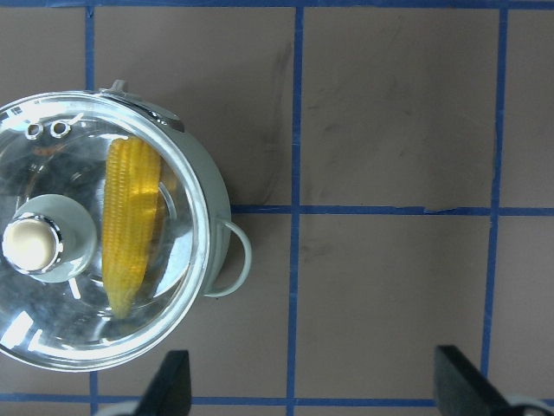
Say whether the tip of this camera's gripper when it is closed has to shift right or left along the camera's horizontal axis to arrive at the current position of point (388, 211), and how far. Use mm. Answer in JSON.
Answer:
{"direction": "right", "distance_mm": 115}

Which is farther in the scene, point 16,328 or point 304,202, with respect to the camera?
point 304,202

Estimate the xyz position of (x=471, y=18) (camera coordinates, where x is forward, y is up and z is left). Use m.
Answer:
(0.455, 0.214, -0.216)

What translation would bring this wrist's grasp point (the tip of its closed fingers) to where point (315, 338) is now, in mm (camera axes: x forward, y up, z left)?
(325, -101, -29)

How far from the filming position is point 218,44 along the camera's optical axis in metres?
0.460

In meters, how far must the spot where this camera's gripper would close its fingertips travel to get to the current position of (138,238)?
0.254

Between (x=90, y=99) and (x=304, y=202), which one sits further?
(x=304, y=202)

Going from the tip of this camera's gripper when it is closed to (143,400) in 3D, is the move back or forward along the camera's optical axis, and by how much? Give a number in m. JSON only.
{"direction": "back", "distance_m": 0.048}

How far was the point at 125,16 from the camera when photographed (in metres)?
0.459

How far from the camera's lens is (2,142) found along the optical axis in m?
0.339

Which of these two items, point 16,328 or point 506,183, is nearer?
point 16,328

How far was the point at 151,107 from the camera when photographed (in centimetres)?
36.0

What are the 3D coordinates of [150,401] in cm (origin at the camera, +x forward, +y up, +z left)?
(11.1, -5.4, 3.7)

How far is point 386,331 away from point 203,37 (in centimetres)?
40.8

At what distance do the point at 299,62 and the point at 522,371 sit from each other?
459mm

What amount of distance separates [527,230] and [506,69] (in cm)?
18.9

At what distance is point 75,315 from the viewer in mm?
377

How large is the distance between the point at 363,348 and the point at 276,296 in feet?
0.407

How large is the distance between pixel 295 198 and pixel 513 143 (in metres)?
0.263

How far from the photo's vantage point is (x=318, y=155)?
47.0cm

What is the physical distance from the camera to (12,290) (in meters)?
0.363

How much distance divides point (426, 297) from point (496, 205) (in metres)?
0.137

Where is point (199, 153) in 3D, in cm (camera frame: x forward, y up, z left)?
(37.1, 4.8, 7.7)

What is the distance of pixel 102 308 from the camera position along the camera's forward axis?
0.379 meters

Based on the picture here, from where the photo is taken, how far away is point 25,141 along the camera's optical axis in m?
0.351
